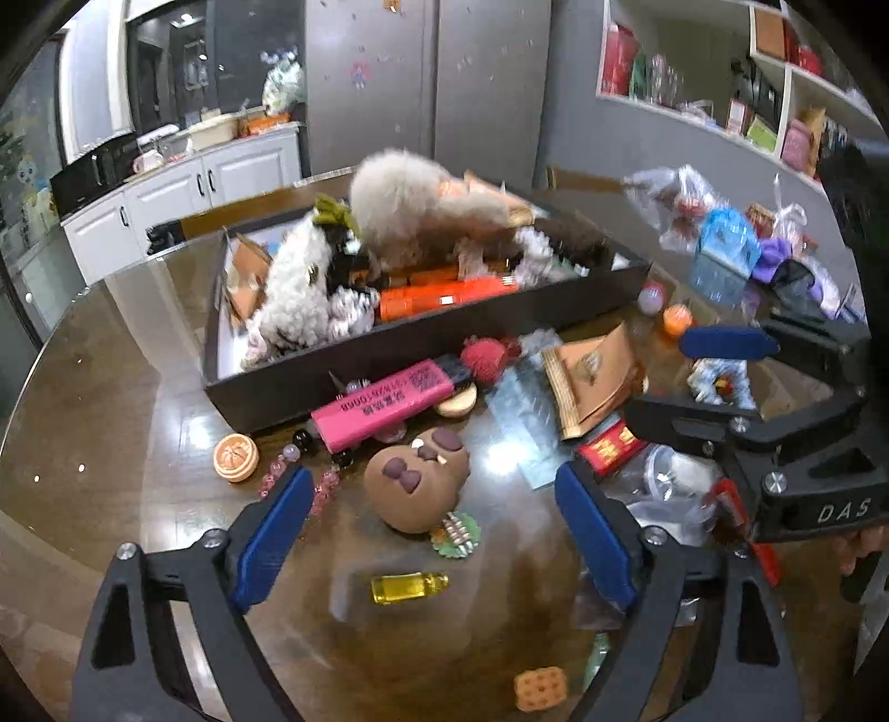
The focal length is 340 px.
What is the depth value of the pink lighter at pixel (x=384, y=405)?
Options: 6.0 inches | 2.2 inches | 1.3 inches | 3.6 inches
6.0 inches

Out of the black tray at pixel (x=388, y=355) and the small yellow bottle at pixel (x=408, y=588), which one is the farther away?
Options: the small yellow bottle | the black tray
the black tray

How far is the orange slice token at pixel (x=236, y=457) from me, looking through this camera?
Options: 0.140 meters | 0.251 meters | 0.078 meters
0.140 meters

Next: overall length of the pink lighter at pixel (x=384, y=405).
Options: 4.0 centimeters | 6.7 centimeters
6.7 centimeters

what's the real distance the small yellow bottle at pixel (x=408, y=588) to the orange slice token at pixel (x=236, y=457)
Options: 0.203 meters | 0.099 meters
0.099 meters

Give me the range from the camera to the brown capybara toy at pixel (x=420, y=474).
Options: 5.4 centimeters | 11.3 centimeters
11.3 centimeters

